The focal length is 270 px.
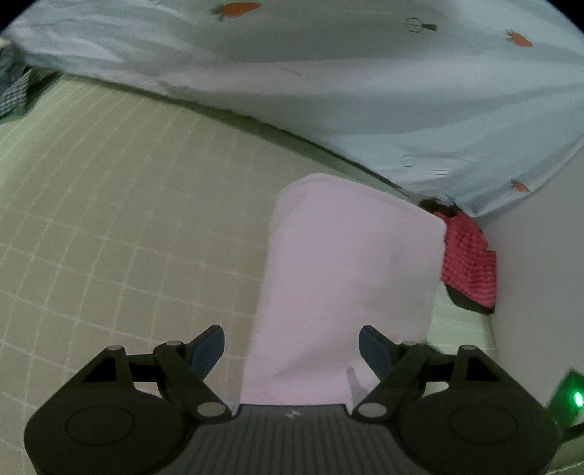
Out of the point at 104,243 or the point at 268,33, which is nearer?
the point at 104,243

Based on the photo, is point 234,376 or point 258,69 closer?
point 234,376

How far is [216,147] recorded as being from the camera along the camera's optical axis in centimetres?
37.6

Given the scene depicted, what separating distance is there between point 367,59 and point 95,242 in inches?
17.99

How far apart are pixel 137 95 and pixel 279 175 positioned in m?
0.301

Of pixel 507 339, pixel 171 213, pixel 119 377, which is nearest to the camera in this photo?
pixel 119 377

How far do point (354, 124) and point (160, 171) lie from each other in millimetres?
346

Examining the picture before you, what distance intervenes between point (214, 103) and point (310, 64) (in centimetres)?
17.9

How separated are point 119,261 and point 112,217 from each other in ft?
0.176

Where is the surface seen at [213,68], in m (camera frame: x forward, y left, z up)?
(0.360, 0.129, 0.329)

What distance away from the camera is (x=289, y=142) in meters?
0.478

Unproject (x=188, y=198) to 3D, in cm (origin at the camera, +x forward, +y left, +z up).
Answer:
(29.8, 11.9, 7.8)

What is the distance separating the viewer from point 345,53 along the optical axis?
0.337m

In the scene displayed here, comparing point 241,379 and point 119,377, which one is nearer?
point 119,377

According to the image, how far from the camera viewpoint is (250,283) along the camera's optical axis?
27.8 centimetres

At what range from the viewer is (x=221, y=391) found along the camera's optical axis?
0.214m

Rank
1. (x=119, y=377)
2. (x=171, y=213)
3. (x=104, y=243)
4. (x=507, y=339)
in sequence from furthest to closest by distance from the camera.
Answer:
(x=507, y=339), (x=171, y=213), (x=104, y=243), (x=119, y=377)

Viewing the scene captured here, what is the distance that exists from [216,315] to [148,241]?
0.323ft

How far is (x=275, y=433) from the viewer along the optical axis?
53 mm

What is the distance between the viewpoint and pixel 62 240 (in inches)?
7.61

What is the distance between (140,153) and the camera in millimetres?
302

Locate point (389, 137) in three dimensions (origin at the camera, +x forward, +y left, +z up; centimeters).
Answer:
(46.7, -19.2, 24.8)

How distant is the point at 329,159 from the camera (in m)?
0.517
